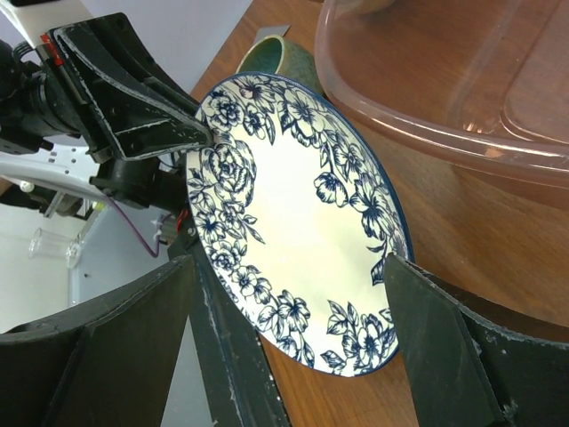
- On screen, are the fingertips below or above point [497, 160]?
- Below
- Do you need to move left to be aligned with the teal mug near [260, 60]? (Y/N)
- Y
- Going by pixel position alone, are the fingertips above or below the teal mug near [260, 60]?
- Below
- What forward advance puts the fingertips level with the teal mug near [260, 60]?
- Approximately 365 mm
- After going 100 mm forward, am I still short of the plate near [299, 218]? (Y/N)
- N
